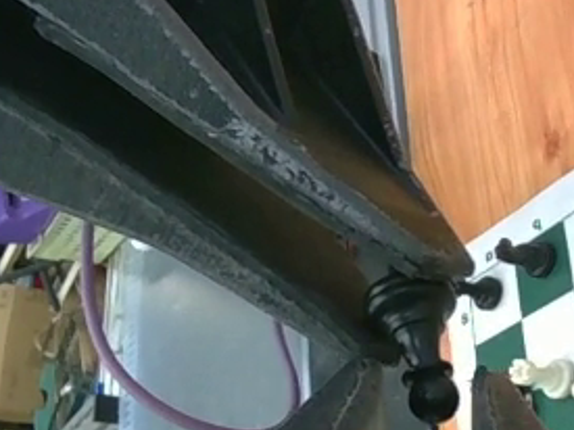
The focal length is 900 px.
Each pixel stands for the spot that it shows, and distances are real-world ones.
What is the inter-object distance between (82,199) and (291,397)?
1.498 feet

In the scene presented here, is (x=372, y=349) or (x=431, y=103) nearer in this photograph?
(x=372, y=349)

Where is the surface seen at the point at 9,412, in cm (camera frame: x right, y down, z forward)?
(-108.7, 79.7, 381.7)

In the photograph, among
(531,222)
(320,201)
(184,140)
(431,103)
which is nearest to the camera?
(320,201)

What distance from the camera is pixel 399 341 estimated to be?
14.2 centimetres

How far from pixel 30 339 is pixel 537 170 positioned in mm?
3626

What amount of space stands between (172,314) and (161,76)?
74.1 centimetres

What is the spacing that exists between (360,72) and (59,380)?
3506mm

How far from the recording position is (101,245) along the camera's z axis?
108.2cm

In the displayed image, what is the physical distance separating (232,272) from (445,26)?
44.1 centimetres

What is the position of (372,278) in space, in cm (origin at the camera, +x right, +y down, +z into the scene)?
(1.6, 1.1, 15.9)

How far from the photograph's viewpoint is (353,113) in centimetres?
17.2

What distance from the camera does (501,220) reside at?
458 mm

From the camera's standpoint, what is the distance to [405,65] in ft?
1.94

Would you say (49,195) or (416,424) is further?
(416,424)

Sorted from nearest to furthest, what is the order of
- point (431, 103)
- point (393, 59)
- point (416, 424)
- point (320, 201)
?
point (320, 201)
point (416, 424)
point (431, 103)
point (393, 59)

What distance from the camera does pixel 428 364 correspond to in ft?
0.45

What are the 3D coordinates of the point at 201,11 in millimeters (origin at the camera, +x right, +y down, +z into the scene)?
(-15, -38, 177)

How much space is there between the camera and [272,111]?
0.495ft

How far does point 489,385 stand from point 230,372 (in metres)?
0.60

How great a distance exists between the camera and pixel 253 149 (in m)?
0.14

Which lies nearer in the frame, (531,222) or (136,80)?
(136,80)

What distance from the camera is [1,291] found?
3.84 m
